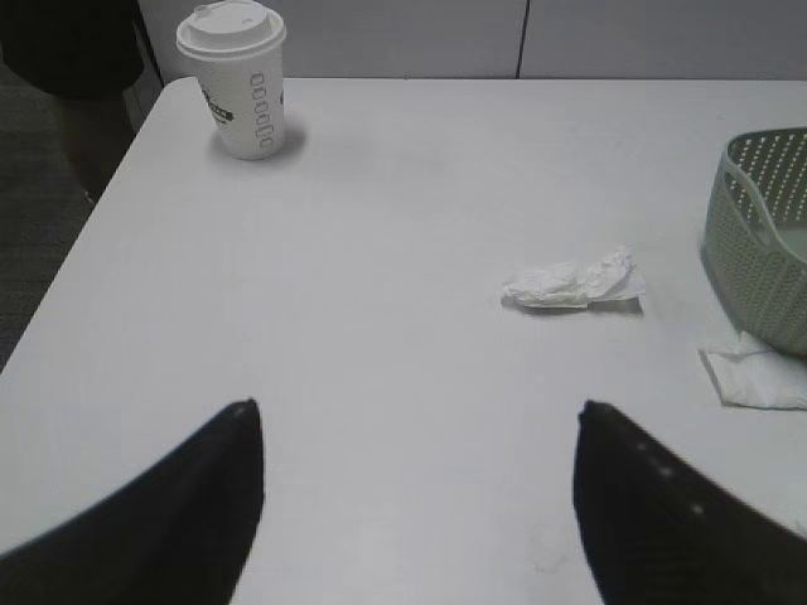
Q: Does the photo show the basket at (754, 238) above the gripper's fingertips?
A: yes
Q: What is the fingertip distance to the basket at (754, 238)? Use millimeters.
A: 385 mm
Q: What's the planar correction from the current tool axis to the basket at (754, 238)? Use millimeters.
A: right by 231 mm, down by 47 mm
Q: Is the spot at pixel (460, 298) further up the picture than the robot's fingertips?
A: yes
